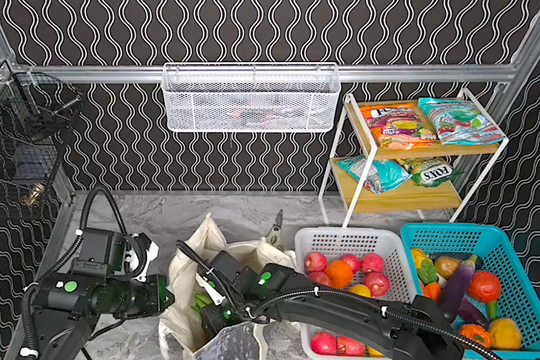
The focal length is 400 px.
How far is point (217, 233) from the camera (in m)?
0.81
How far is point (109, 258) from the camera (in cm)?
59.3
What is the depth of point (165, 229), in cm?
115.5
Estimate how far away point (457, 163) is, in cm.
117.3
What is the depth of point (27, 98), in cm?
99.6
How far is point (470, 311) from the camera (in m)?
0.94
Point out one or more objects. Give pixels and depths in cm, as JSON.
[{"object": "white wooden two-tier shelf", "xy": [427, 153], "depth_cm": 84.2}, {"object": "brown kiwi potato", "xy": [445, 266], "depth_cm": 100.6}, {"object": "red apple", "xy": [322, 343], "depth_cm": 86.6}, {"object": "teal white snack bag", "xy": [383, 174], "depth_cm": 101.6}, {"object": "green candy bag", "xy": [430, 172], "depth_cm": 102.1}, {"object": "orange snack bag", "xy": [399, 126], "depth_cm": 84.4}]
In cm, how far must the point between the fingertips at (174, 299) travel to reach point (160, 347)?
9.3
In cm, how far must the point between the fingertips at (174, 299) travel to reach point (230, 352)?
14.5
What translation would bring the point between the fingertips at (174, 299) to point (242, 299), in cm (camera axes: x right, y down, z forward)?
12.7, -2.1, -13.3
